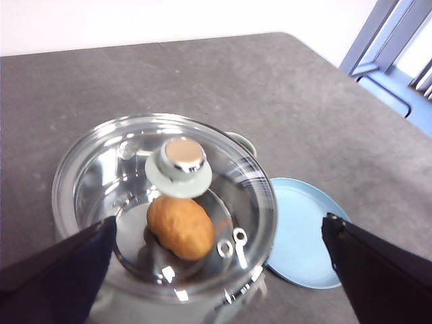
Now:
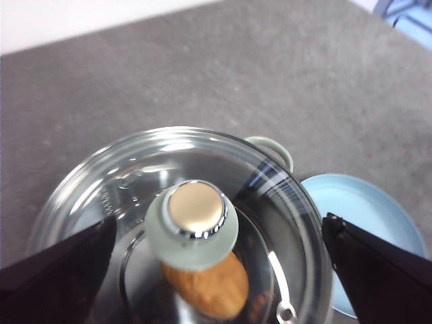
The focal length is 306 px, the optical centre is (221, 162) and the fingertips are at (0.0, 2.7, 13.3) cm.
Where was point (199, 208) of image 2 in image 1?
[186, 155]
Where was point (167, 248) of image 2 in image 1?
[161, 182]
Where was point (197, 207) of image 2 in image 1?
[185, 154]
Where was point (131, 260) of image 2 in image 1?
[122, 217]
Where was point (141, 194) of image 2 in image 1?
[130, 170]
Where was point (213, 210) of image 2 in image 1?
[195, 158]
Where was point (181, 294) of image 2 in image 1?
[160, 241]
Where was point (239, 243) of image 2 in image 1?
[209, 211]
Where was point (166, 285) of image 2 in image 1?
[148, 238]
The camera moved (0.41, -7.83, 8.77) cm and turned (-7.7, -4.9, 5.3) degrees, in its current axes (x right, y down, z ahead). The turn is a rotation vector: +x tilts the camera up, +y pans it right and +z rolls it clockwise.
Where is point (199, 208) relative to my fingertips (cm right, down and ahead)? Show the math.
Match in image 1: (186, 155)
Lens distortion: small
With the camera's turn undone = (186, 155) rotated by (7.7, 4.9, -5.3) degrees = (210, 116)
Parallax in y = 116 - 208 = -92 px
Pixels from centre = 116 - 162 = -46 px
Depth = (focal length × move down - pixels from centre × move ahead) / parallax = (306 × (-7.83) - (-46) × 8.77) / (-92) = (-2395.98 - (-403.42)) / (-92) = -1992.56 / (-92) = 21.7 cm
Right of the camera = (x - centre x) × depth / focal length = (199 - 221) × 21.7 / 306 = -1.6 cm
Down from the camera = (y - centre y) × depth / focal length = (208 - 162) × 21.7 / 306 = 3.3 cm
Offset = (right, down, depth) - fingertips = (-1.6, 3.3, 21.7) - (0.0, 2.7, 13.3) = (-1.6, 0.6, 8.4) cm
Between the fingers? no
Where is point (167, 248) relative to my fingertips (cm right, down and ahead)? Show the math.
Match in image 1: (161, 182)
Lens distortion: small
With the camera's turn undone = (161, 182) rotated by (7.7, 4.9, -5.3) degrees = (188, 145)
Parallax in y = 145 - 248 = -103 px
Pixels from centre = 145 - 162 = -17 px
Depth = (focal length × move down - pixels from centre × move ahead) / parallax = (306 × (-7.83) - (-17) × 8.77) / (-103) = (-2395.98 - (-149.09)) / (-103) = -2246.89 / (-103) = 21.8 cm
Right of the camera = (x - centre x) × depth / focal length = (167 - 221) × 21.8 / 306 = -3.8 cm
Down from the camera = (y - centre y) × depth / focal length = (248 - 162) × 21.8 / 306 = 6.1 cm
Offset = (right, down, depth) - fingertips = (-3.8, 6.1, 21.8) - (0.0, 2.7, 13.3) = (-3.8, 3.4, 8.5) cm
Between the fingers? no
